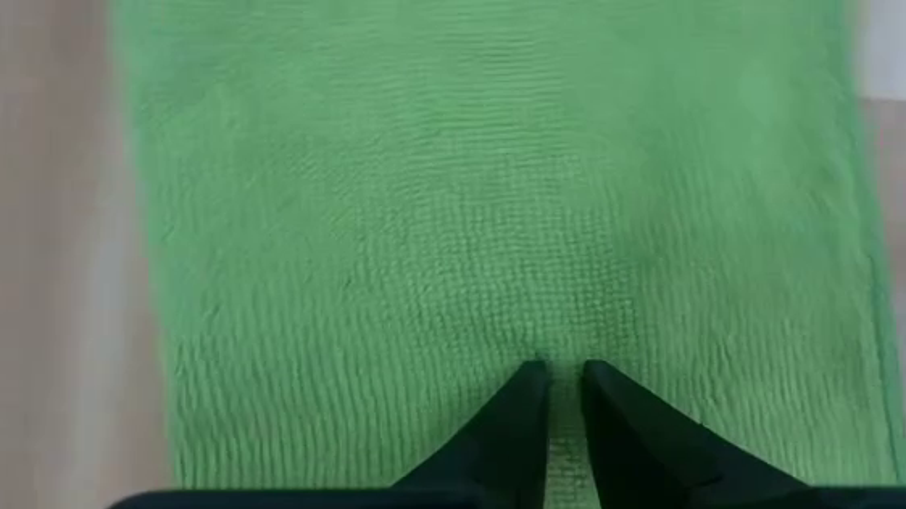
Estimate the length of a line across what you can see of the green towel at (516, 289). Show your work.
Real size ≈ 16.1 cm
Edge pixels: (157, 289), (885, 289)
Apparent size = 885 - 157 = 728 px
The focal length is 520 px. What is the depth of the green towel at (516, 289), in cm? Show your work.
Depth = focal length × real size / apparent size = 520 × 16.1 / 728 = 11.5 cm
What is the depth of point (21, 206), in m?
0.112
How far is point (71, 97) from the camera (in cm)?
11.3
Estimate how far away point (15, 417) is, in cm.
11.0
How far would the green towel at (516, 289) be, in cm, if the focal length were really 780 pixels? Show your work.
Depth = focal length × real size / apparent size = 780 × 16.1 / 728 = 17.3 cm
